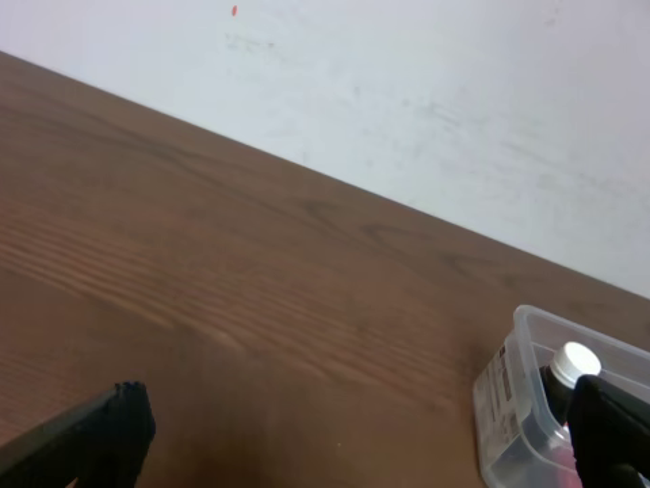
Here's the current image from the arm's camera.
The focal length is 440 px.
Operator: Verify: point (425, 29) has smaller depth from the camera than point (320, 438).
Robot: no
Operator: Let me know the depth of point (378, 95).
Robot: 566 mm, roughly.
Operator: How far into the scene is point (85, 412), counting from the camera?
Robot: Looks like 78 mm.
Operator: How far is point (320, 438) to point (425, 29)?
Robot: I get 456 mm.
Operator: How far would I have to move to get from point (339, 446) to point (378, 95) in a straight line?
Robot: Best guess: 423 mm.
